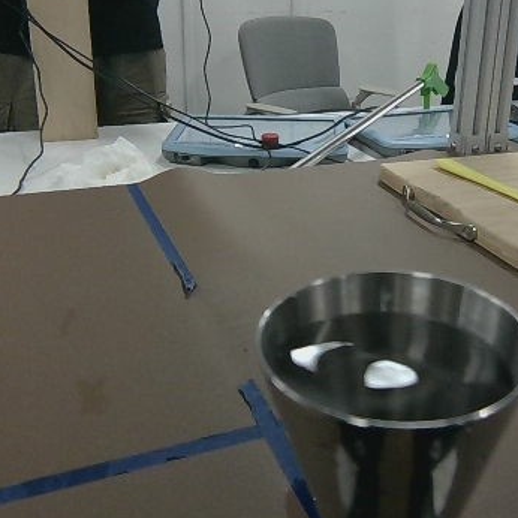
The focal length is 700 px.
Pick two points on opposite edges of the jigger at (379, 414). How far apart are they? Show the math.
Actual span ≈ 3.8 cm
Opposite edges: (277, 414), (511, 414)
Span in the image = 511 - 277 = 234 px
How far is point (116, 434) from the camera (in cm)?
32.8
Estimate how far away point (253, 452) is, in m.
0.319
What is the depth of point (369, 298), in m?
0.138
